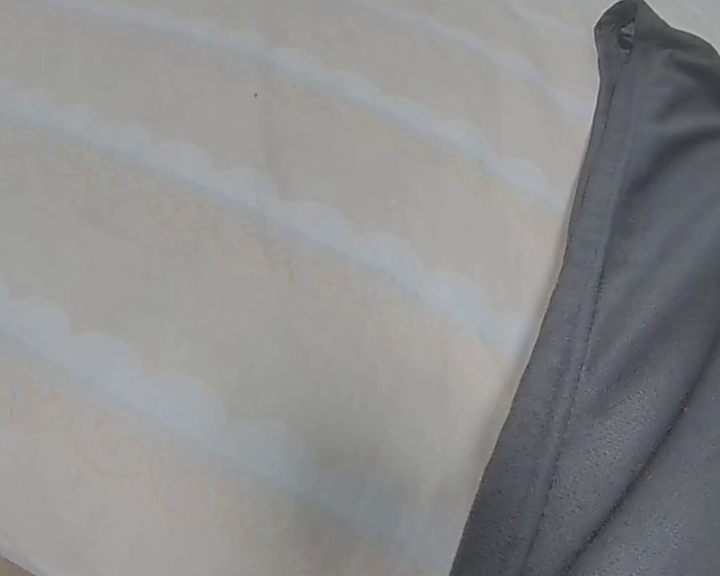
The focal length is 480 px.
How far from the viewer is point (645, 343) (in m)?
0.159

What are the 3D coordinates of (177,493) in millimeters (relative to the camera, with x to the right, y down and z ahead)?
(-53, 54, 124)

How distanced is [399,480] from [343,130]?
0.464ft

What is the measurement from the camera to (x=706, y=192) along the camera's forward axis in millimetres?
211

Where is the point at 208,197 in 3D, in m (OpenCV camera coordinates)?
(-0.054, -0.033, 0.175)

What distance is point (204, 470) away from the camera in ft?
0.415

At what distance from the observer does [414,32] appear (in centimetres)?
25.5

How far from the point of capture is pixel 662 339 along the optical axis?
6.31 inches

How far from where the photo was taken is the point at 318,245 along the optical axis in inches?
6.63

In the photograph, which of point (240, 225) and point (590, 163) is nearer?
point (240, 225)

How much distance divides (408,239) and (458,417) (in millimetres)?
68

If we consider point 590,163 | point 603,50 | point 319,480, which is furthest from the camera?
point 603,50

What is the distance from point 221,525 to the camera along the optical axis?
120 mm

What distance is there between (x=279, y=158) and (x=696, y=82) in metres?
0.260

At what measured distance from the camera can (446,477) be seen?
0.423 feet

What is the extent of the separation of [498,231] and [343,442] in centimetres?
10.3

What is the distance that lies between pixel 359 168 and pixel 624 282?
112 millimetres

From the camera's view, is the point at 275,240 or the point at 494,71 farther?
the point at 494,71

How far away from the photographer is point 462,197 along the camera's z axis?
0.630 ft

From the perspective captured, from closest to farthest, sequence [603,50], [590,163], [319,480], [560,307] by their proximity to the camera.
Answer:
1. [319,480]
2. [560,307]
3. [590,163]
4. [603,50]

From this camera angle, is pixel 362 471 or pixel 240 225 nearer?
pixel 362 471

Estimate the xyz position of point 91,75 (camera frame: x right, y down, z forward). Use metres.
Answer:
(-0.121, -0.099, 0.208)

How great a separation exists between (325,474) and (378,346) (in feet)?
0.141
